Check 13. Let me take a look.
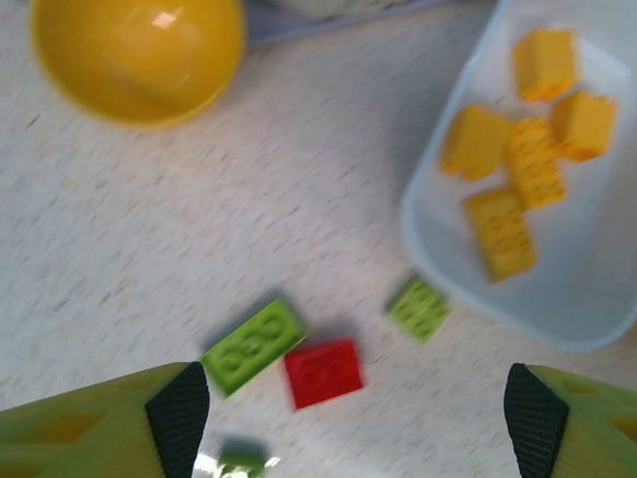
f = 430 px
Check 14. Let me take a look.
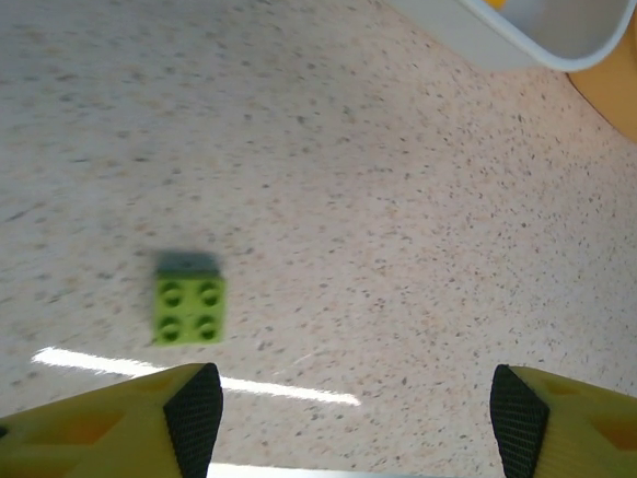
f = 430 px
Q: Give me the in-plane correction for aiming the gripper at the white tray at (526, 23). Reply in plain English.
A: To point right at the white tray at (526, 23), I need to shift 0.110 meters right and 0.068 meters up.
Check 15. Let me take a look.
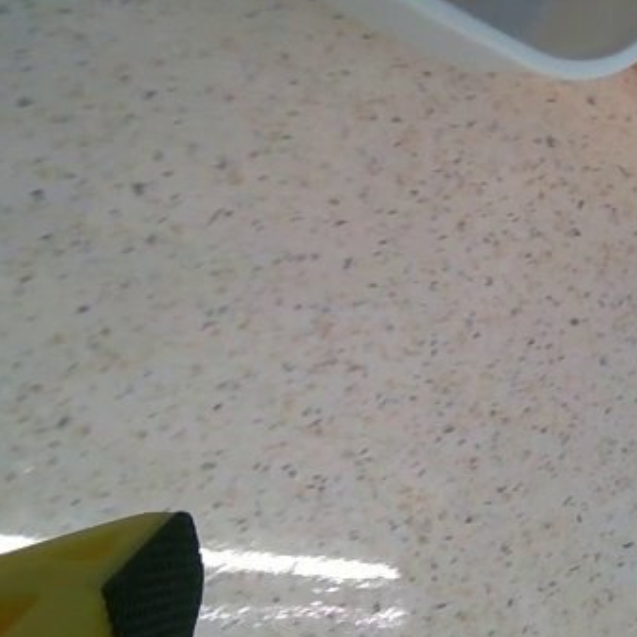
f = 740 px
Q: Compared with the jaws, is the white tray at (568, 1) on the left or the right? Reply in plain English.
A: The white tray at (568, 1) lies to the gripper's right.
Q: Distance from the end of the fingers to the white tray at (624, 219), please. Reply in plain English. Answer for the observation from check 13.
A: From the end effector fingertips to the white tray at (624, 219) it is 0.285 meters.
